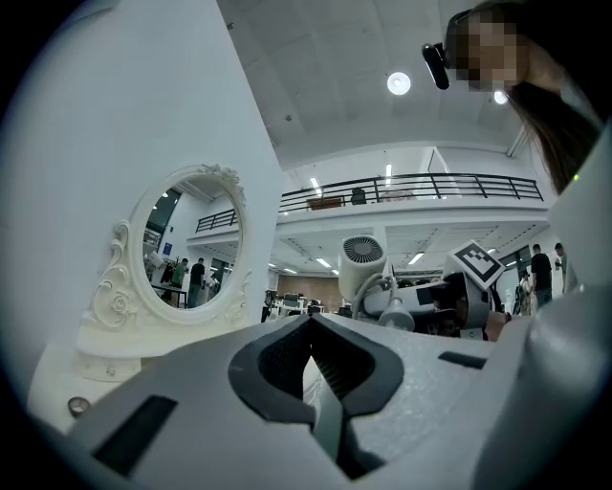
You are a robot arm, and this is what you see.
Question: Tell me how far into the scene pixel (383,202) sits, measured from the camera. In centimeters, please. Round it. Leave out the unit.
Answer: 262

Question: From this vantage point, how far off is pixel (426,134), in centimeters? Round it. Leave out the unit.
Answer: 278

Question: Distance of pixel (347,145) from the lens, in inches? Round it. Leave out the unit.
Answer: 146

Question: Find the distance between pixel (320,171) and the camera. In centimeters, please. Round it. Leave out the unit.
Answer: 496

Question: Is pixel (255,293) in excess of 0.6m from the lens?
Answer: yep

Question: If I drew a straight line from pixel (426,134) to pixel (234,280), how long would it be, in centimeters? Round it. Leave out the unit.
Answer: 533

